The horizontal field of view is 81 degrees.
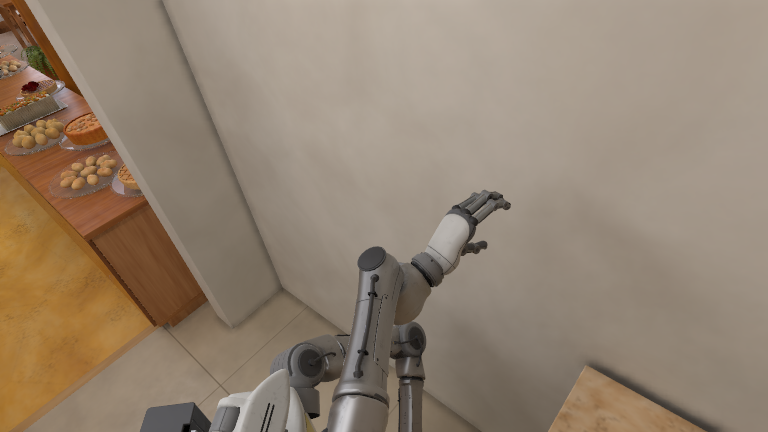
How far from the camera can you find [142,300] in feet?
7.60

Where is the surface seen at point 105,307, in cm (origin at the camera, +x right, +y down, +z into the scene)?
(-168.4, 55.3, 271.4)

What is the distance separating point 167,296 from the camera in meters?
2.42

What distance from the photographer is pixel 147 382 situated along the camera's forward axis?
7.544 feet

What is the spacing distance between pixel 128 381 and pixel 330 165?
1745mm

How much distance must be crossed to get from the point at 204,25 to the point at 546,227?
1268 mm

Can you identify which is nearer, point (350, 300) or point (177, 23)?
point (177, 23)

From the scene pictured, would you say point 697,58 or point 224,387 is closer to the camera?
point 697,58

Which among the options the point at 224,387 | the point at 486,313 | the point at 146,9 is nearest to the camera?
the point at 486,313

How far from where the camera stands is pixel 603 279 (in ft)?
3.24

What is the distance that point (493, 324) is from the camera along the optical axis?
1383 millimetres

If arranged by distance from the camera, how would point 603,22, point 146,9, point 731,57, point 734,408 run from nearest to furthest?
point 731,57, point 603,22, point 734,408, point 146,9

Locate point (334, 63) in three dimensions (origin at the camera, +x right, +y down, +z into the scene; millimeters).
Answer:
(-129, -397, 1168)

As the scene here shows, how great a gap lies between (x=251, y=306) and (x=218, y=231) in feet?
1.88

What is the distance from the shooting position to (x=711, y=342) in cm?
89.5

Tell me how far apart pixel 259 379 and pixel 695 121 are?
213.0cm

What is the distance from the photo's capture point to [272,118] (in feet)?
5.11

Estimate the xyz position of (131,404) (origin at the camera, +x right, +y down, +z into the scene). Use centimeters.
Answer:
(-124.8, 93.2, 221.8)

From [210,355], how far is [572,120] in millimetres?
2203

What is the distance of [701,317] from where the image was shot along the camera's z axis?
0.88 m

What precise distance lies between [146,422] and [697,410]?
1179mm

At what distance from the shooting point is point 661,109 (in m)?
0.71

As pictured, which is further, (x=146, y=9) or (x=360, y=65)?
(x=146, y=9)
